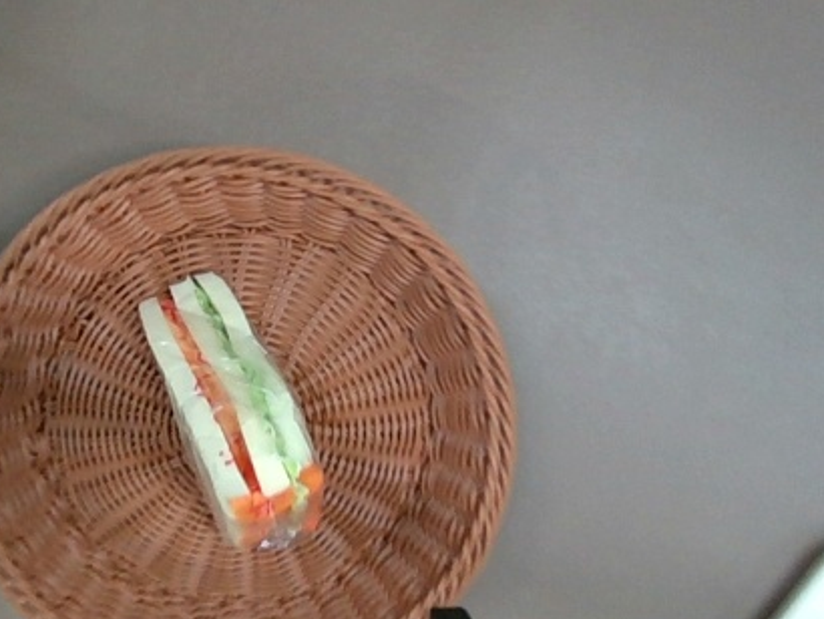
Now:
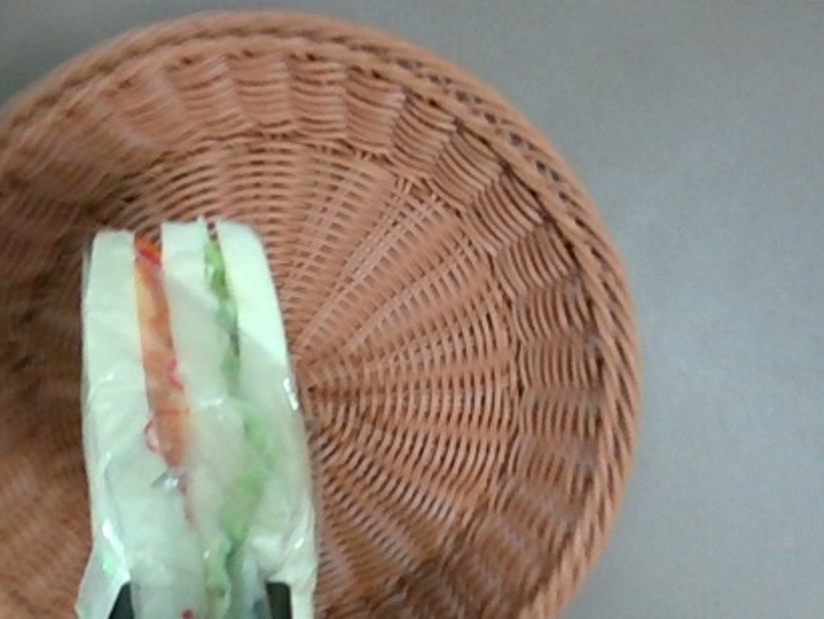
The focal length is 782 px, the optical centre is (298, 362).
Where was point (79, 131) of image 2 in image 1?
[40, 281]
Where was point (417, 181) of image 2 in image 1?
[294, 237]
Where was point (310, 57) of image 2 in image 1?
[186, 179]
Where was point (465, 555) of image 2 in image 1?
[424, 501]
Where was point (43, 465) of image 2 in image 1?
[85, 538]
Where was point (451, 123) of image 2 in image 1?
[301, 192]
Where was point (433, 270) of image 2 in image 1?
[328, 297]
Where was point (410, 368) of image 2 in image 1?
[336, 374]
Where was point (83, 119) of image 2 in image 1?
[40, 272]
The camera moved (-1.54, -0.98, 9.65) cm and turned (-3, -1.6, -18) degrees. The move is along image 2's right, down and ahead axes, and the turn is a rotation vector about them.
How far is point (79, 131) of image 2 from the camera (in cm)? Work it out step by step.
Match in image 1: (40, 281)
Lens distortion: small
Corrected for the turn = (40, 281) rotated by (3, 1.6, 18) degrees = (105, 168)
Parallax in y = 168 - 131 = 37 px
Pixels from centre = 168 - 362 = -194 px
Depth = (focal length · move down - pixels from centre · move ahead) / parallax = (782 · (-0.98) - (-194) · 9.65) / 37 = (-766.36 - (-1872.1)) / 37 = 1105.74 / 37 = 29.9 cm
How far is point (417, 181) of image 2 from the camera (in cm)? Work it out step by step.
Match in image 1: (294, 237)
Lens distortion: small
Corrected for the turn = (294, 237) rotated by (3, 1.6, 18) degrees = (361, 204)
Parallax in x = 361 - 417 = -56 px
Pixels from centre = 361 - 298 = 63 px
Depth = (focal length · move right - pixels from centre · move ahead) / parallax = (782 · (-1.54) - 63 · 9.65) / (-56) = (-1204.28 - 607.95) / (-56) = -1812.23 / (-56) = 32.4 cm
